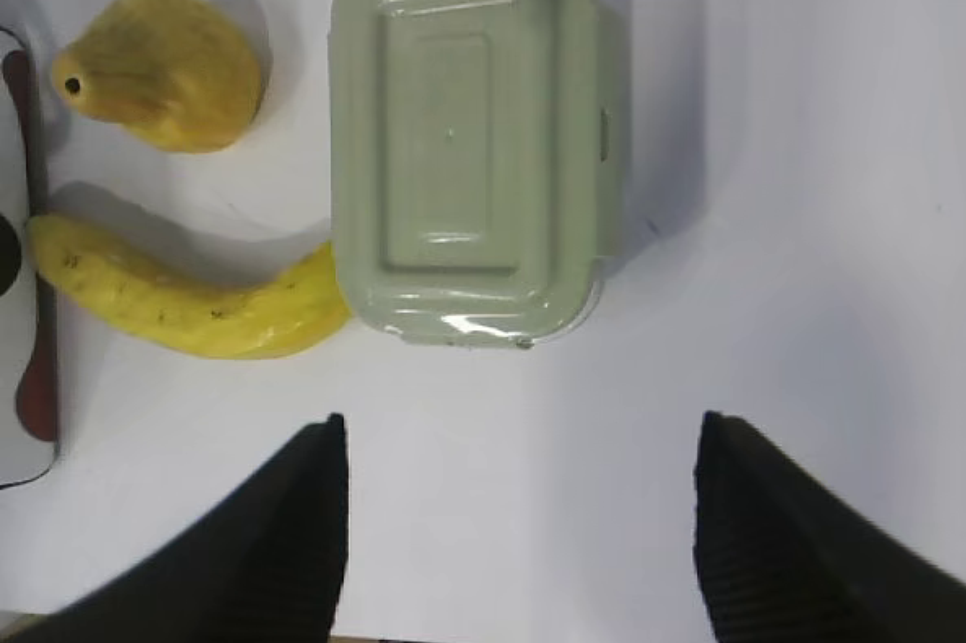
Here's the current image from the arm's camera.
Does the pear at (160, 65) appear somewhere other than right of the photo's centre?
Yes
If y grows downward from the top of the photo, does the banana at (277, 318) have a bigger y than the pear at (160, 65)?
Yes
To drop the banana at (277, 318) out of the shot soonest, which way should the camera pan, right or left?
Right
